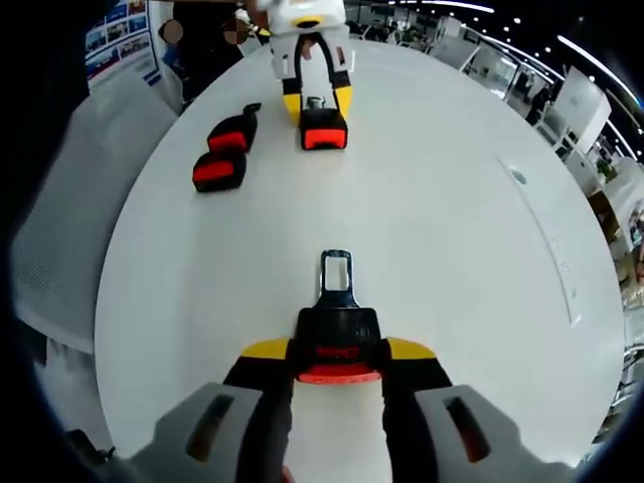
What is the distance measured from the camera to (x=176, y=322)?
0.423 feet

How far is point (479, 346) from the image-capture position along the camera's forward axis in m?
0.128

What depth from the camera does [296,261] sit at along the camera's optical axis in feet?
0.521

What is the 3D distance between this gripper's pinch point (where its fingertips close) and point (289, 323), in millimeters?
34

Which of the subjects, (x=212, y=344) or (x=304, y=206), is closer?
(x=212, y=344)

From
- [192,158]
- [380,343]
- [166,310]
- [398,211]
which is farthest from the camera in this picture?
[192,158]

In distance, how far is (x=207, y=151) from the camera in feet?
0.738

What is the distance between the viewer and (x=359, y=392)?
0.379ft

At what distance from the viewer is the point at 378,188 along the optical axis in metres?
0.197

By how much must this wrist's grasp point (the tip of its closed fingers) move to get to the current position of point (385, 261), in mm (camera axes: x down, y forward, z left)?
(-50, 36, -40)

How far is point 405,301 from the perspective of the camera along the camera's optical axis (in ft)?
0.481

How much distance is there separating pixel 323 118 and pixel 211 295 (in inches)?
8.17

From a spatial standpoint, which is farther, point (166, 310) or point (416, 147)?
point (416, 147)

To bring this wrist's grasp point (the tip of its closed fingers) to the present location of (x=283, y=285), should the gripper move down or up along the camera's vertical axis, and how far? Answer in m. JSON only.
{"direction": "up", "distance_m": 0.034}

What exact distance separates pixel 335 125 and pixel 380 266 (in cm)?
15.0

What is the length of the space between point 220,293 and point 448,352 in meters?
0.177

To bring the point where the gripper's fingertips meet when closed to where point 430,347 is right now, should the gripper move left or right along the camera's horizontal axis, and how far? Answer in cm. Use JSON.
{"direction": "right", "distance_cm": 6.9}

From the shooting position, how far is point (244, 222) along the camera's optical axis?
173 millimetres

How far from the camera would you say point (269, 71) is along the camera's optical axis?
0.403 m

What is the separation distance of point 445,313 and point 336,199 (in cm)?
13.3

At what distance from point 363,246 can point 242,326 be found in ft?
0.361

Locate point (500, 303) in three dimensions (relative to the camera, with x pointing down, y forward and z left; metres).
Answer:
(0.053, 0.145, -0.158)

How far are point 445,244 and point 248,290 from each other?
169 millimetres

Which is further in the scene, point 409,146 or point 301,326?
point 409,146

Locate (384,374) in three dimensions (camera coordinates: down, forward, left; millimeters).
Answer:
(60, 84, -26)

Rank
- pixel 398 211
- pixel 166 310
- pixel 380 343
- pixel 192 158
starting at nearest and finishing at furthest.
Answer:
pixel 380 343 < pixel 166 310 < pixel 398 211 < pixel 192 158

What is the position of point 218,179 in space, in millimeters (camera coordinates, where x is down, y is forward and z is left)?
(-62, 173, 103)
